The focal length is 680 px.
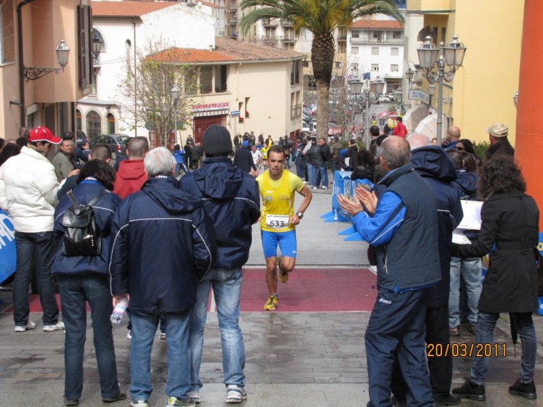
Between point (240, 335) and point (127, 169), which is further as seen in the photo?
point (127, 169)

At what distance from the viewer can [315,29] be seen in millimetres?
28719

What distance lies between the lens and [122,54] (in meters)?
53.7

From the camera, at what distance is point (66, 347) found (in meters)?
4.79

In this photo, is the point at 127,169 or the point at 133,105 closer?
the point at 127,169

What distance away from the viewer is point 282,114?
57.2 metres

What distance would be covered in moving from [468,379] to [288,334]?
1.93 metres

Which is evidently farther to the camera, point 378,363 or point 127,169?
point 127,169

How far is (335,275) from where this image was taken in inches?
372

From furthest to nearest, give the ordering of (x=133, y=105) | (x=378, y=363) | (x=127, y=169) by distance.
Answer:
(x=133, y=105) → (x=127, y=169) → (x=378, y=363)

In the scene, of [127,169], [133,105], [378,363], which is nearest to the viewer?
[378,363]

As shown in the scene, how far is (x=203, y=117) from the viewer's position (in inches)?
1953

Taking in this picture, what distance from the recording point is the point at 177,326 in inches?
178

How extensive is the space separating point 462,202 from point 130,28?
5122 cm

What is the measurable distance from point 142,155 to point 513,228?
3.31 meters

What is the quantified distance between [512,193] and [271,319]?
2997 mm

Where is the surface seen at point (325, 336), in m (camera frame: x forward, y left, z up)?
(6.40, -0.51, -1.25)

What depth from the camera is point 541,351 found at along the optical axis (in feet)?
19.8

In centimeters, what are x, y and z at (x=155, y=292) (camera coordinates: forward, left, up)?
(437, 75, -57)

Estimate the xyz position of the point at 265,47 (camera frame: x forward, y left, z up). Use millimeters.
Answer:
(60594, 575, 13957)

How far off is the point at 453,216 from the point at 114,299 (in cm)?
241

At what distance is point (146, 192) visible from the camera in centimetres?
443

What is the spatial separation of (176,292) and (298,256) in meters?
6.74
